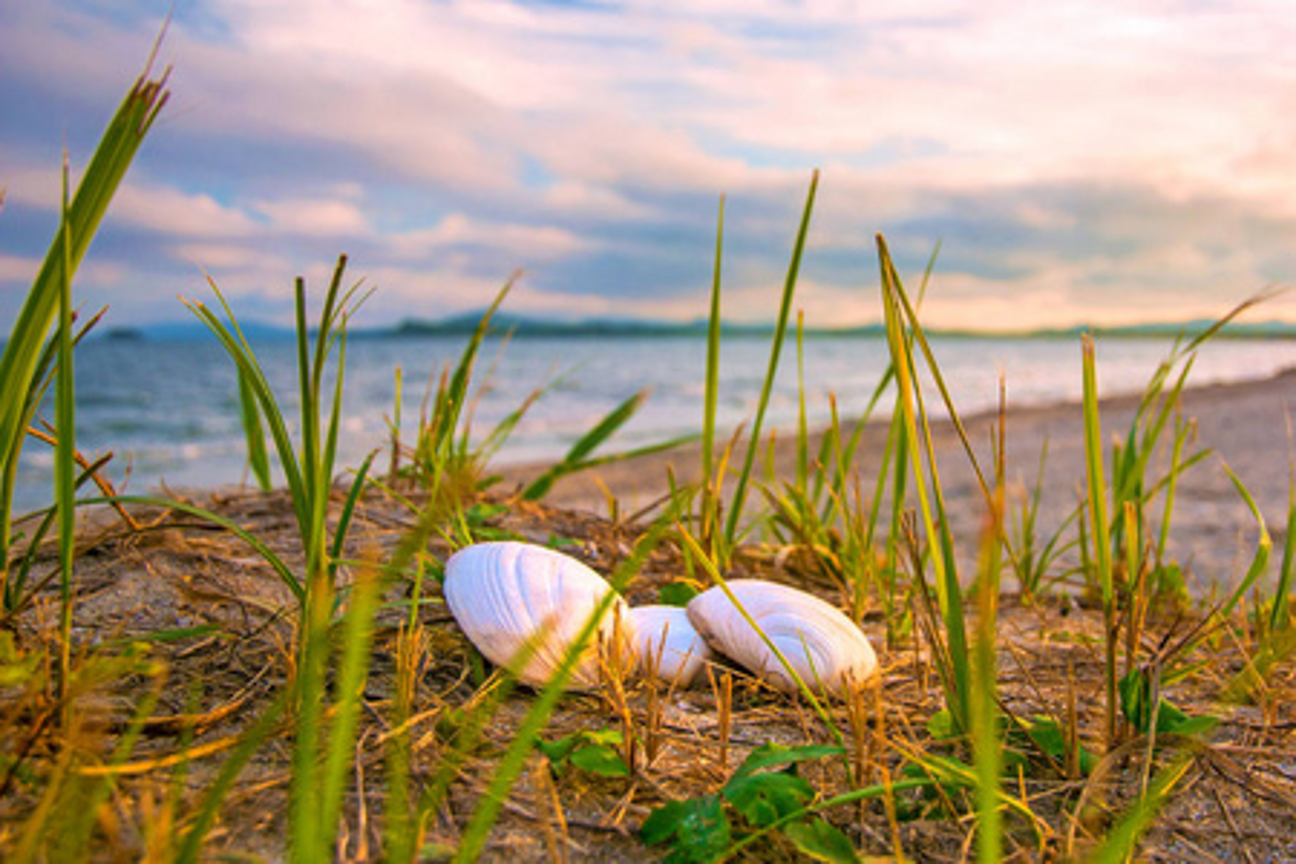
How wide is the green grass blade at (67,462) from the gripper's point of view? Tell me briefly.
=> Width-wise, the green grass blade at (67,462) comes in at 0.006 metres.
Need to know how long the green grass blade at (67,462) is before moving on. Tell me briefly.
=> The estimate for the length of the green grass blade at (67,462) is 0.184 metres.
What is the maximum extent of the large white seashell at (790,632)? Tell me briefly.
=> A ruler laid along the large white seashell at (790,632) would read about 0.085 metres.
